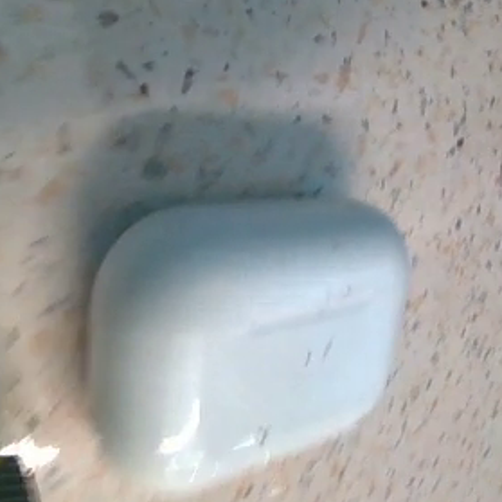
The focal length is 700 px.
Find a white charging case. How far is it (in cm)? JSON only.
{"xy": [245, 322], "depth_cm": 9.9}
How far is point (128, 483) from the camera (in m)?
0.118
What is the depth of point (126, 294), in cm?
9.3
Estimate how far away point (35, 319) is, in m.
0.099
